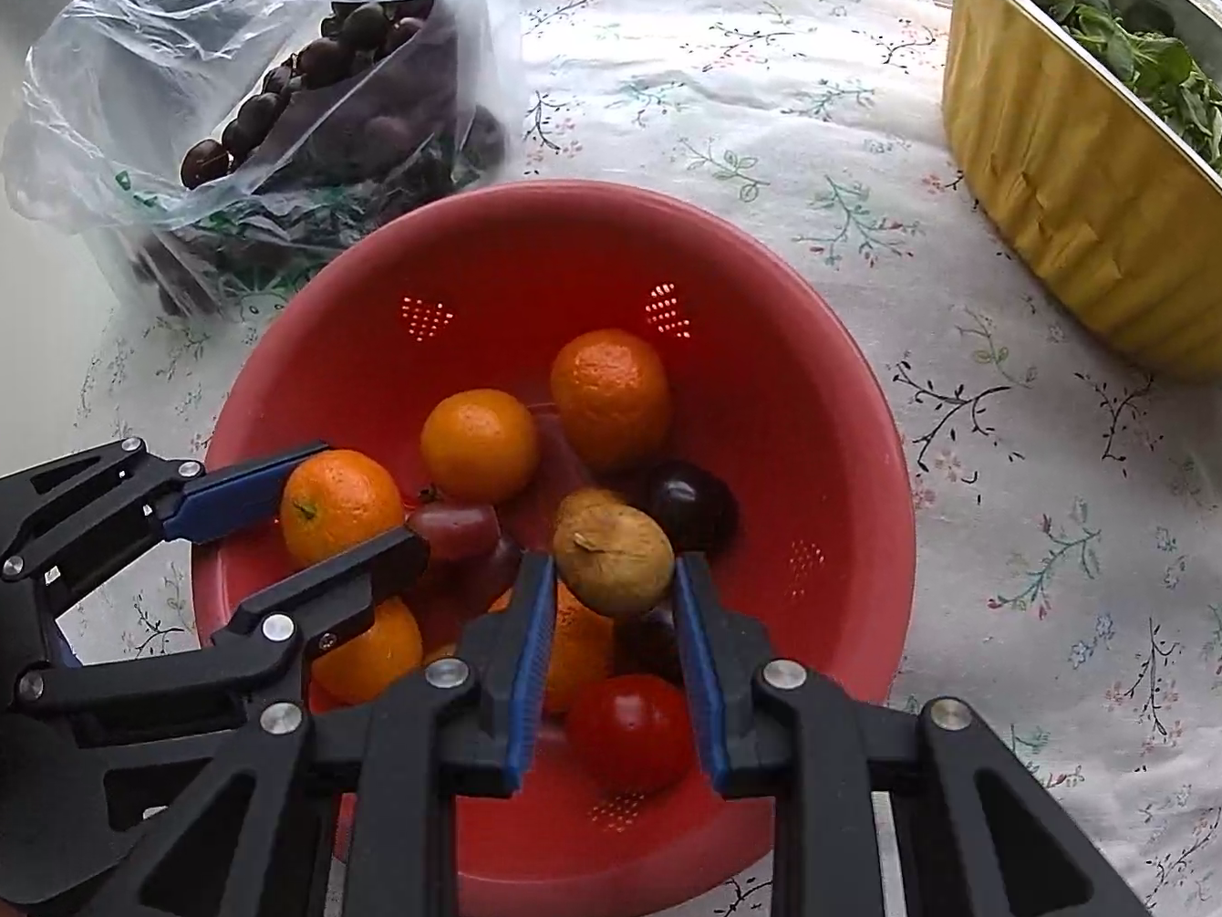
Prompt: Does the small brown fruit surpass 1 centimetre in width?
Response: Yep.

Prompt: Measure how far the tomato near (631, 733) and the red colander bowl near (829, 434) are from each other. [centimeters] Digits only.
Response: 8.2

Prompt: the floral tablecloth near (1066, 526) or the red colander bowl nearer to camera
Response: red colander bowl

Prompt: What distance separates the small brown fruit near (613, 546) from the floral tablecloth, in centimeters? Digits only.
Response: 15.5

